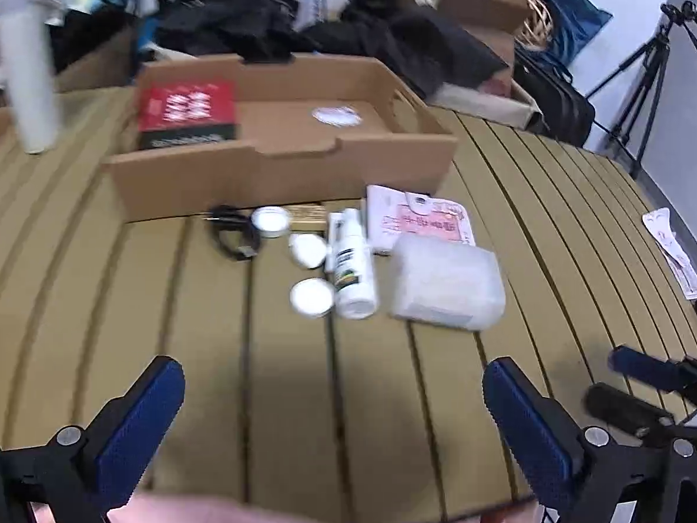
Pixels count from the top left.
Q1. Say the depth of the cardboard box at (288,153). No need to be exact.
A1. 28 centimetres.

Q2. What is the true 3D distance from the cardboard box at (288,153) to the white bottle at (357,299)? No need to be exact.
A2. 13 centimetres.

Q3. Is the white bottle at (357,299) more than 7 centimetres in width? True or false?
A3. False.

